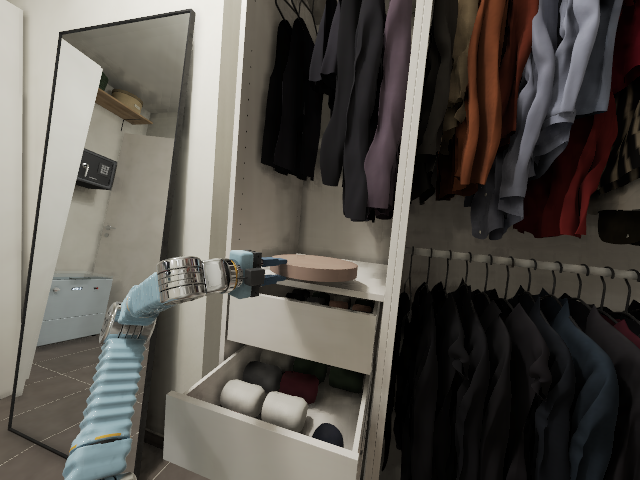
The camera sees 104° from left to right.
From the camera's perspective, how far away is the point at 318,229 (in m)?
1.285

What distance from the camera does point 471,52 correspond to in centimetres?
62.6

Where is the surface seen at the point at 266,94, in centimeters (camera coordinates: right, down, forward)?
(-18.5, -50.4, 87.2)

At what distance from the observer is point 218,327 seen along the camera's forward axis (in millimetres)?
1166

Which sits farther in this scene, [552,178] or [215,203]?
[215,203]

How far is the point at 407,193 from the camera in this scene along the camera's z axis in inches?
24.47

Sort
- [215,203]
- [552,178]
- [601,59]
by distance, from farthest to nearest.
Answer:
[215,203]
[552,178]
[601,59]

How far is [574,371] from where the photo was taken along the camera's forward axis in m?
0.600

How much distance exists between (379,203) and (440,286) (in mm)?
520

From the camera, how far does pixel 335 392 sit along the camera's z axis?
2.827 ft

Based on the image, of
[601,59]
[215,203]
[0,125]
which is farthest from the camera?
[0,125]

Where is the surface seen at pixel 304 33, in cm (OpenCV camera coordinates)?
(-5.3, -71.0, 86.6)

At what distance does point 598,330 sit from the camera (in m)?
0.668

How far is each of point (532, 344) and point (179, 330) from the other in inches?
49.54

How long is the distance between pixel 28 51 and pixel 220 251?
1.503 m

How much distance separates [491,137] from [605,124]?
0.962 feet

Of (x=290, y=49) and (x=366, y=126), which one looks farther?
(x=290, y=49)

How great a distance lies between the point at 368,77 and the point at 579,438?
1015 millimetres

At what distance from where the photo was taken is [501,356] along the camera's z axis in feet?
2.113

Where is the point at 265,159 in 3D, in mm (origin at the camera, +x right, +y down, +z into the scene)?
(-189, -279, 874)

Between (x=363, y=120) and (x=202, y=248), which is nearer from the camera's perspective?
(x=363, y=120)

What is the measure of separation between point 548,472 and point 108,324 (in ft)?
3.616

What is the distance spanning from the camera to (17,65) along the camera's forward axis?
1293 mm
